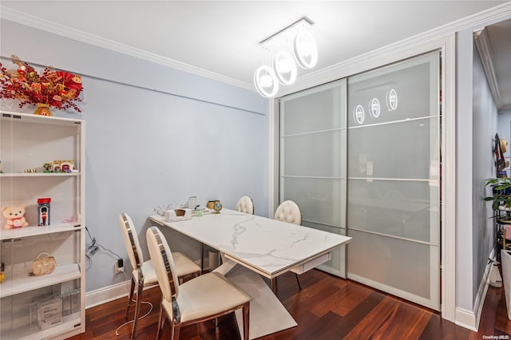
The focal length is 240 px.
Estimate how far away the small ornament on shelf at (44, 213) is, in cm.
190.3
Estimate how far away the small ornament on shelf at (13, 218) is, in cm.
180.0
